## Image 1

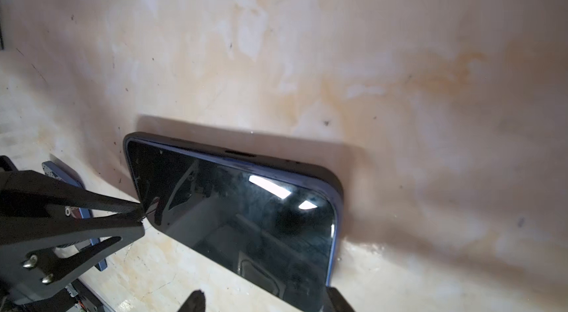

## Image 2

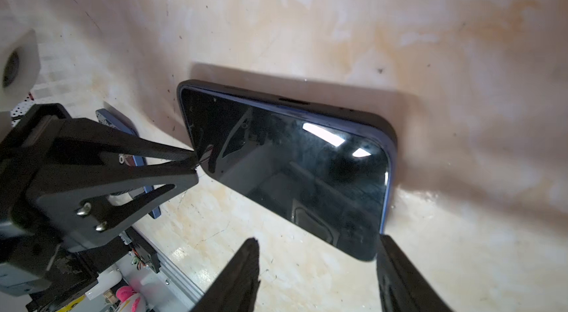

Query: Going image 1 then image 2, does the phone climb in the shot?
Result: yes
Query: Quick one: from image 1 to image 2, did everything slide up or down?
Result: up
